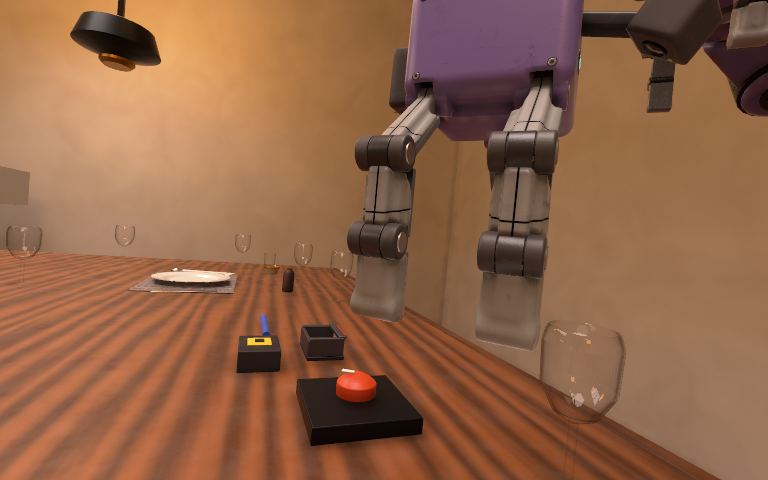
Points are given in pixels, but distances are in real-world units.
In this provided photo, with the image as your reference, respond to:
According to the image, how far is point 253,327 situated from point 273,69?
10.554ft

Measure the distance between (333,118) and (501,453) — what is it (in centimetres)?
359.2

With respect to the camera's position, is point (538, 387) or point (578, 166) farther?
point (578, 166)

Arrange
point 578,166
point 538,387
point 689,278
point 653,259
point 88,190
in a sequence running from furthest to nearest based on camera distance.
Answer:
point 88,190 > point 578,166 > point 653,259 > point 689,278 > point 538,387

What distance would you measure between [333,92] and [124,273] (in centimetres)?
275.9

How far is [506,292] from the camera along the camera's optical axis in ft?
0.435

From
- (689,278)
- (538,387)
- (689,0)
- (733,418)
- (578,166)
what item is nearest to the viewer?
(689,0)

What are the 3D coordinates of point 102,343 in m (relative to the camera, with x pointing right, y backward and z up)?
(-0.511, -0.689, -0.188)

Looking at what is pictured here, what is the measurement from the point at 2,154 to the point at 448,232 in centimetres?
385.8

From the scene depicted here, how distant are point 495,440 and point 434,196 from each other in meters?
3.709

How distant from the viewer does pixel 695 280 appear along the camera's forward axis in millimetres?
1883

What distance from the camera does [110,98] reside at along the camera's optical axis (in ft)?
10.060

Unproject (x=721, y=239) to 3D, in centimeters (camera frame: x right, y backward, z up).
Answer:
(159.6, -179.3, 0.2)

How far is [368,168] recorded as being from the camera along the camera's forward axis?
158 mm

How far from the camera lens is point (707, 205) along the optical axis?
185.9cm

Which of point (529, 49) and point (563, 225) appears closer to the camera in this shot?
point (529, 49)

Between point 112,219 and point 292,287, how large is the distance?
8.518ft

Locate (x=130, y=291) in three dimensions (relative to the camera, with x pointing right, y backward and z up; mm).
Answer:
(-763, -1142, -155)

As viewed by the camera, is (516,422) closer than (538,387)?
Yes

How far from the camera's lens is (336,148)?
145.97 inches

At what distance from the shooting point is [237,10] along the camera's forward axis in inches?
131.81

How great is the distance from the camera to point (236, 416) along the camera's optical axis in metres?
0.478

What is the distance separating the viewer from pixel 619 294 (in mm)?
2255
